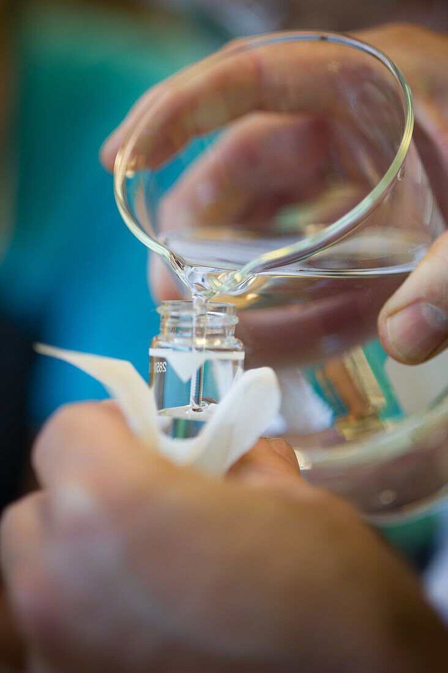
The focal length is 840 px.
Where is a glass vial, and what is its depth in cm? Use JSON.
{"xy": [193, 364], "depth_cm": 21.7}
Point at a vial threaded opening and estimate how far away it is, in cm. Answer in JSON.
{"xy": [187, 312], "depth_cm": 21.7}
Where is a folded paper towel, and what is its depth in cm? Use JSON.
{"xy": [214, 432], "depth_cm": 19.7}
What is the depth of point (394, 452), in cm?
30.6
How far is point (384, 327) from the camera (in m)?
0.255
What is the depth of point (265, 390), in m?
0.207
